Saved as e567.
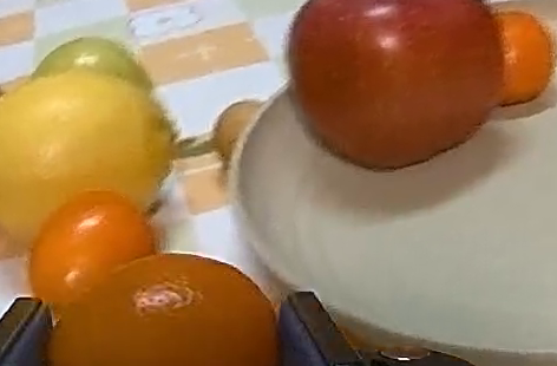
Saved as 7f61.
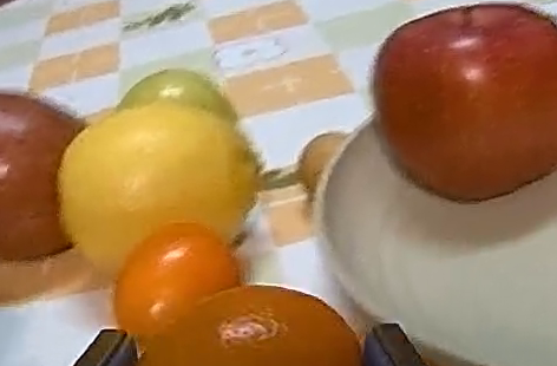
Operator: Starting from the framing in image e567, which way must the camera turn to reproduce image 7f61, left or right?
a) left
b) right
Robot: a
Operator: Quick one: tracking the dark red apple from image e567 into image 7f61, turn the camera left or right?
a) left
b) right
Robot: b
